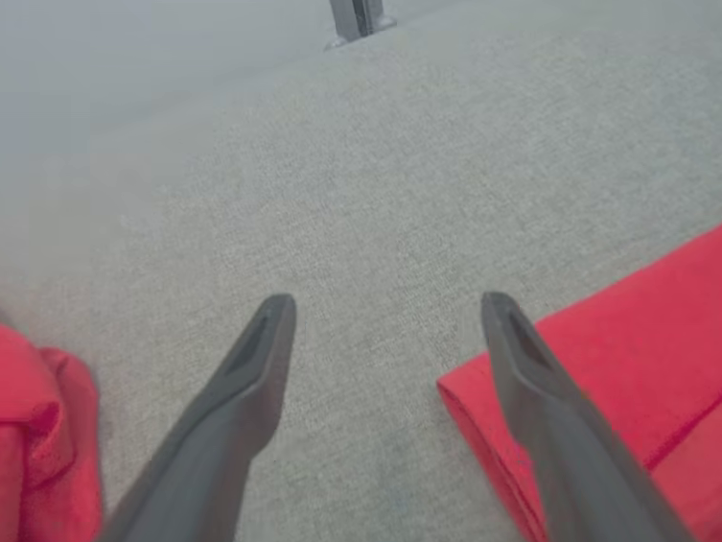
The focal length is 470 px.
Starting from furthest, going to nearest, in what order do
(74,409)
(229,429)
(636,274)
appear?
(74,409) → (636,274) → (229,429)

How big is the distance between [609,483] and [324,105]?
29.3cm

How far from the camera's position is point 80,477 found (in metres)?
0.189

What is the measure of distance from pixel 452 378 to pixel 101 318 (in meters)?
0.175

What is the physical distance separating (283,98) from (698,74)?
0.261m

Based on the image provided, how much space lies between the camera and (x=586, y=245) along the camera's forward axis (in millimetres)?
201

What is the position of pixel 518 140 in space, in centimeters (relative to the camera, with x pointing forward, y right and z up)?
(24.6, 8.4, 7.0)

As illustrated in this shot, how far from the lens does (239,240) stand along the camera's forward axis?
250 millimetres

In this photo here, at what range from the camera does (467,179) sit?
0.239 meters

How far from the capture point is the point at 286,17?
57.6 cm

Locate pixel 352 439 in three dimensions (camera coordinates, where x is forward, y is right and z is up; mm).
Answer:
(180, -3, -62)

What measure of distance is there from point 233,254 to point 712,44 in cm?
30.5

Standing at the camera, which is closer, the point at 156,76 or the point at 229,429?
the point at 229,429

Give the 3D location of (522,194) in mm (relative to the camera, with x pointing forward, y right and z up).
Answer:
(225, 78, 37)

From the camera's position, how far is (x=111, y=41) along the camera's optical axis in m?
0.534

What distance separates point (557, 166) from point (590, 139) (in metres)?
0.026

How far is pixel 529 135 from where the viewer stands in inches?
9.73

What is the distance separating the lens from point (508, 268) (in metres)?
0.204

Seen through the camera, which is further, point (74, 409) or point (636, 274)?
point (74, 409)

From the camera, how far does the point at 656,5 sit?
0.980 feet

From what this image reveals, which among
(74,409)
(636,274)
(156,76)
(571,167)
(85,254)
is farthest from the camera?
(156,76)

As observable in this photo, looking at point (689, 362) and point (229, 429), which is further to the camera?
point (689, 362)

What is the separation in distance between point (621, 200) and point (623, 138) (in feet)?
0.139
